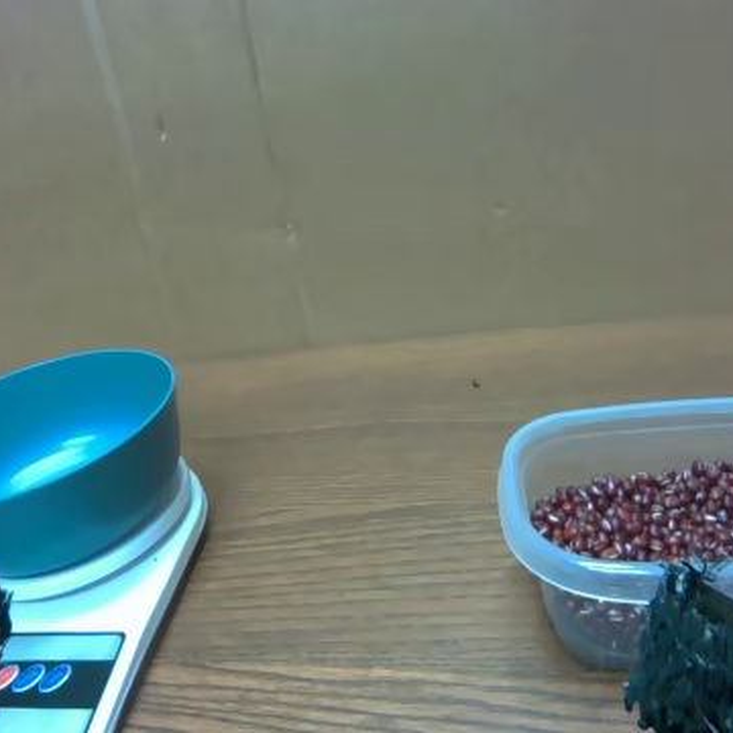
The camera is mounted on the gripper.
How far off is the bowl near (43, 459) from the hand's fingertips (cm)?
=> 40.0 centimetres.
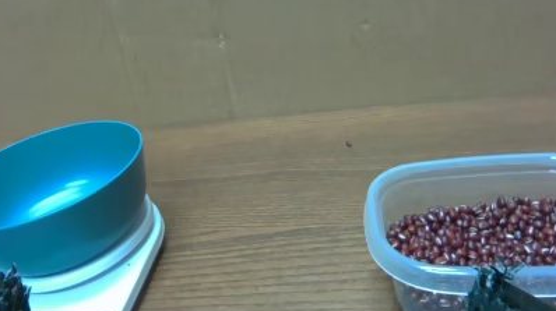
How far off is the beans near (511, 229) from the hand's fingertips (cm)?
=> 27.4 centimetres.
